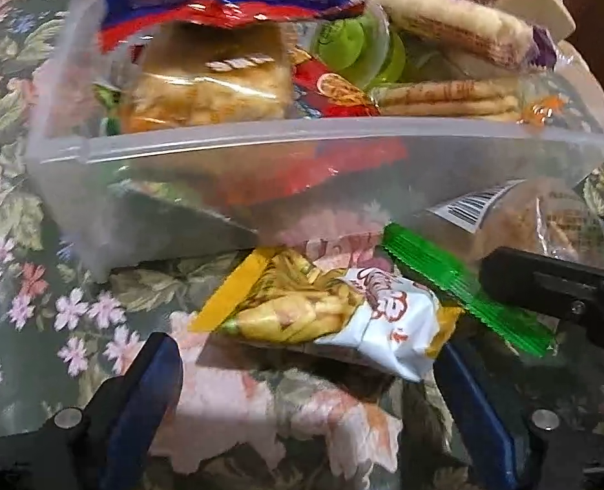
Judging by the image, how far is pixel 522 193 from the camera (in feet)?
0.438

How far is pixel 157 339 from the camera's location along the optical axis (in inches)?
3.99

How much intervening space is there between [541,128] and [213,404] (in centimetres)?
15.1

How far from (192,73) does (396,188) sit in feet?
0.253

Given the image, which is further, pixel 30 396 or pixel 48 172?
pixel 30 396

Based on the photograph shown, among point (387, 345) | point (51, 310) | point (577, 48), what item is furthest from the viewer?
point (577, 48)

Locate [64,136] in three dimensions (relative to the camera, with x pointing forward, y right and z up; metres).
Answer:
(0.083, -0.059, 0.026)

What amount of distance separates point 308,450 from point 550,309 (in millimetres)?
86

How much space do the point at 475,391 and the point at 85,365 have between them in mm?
122

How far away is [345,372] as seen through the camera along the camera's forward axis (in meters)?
0.130

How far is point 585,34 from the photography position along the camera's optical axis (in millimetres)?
1414

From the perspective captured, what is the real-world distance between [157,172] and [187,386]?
0.233 feet

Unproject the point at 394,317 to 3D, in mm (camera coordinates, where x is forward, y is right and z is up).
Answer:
(107, 25, -20)

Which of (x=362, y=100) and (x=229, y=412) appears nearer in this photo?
(x=229, y=412)

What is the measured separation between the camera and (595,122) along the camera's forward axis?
16.7 centimetres

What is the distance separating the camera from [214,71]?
0.100 metres

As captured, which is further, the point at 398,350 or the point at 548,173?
the point at 548,173

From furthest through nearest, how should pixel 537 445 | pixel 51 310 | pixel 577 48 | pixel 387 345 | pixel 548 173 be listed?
pixel 577 48 > pixel 548 173 > pixel 51 310 > pixel 387 345 > pixel 537 445

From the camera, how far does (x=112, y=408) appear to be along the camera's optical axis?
0.242 feet

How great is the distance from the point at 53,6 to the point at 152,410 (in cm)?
26.2

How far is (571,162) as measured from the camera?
15.0 cm

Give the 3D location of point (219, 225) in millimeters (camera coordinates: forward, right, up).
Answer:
(130, -27, 6)

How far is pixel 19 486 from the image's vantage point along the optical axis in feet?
0.185
